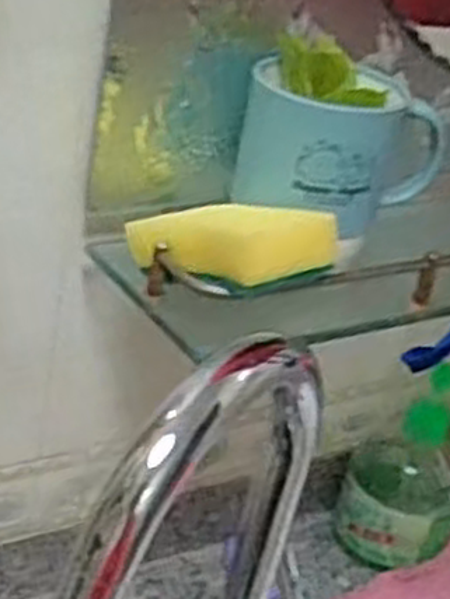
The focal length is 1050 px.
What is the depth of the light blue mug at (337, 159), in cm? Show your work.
Endpoints: (237, 147), (445, 147)
True size ≈ 11.1 cm
Size in the image = 445 - 237 = 208 px
Depth = focal length · true size / size in the image = 1050 · 11.1 / 208 = 56.0 cm
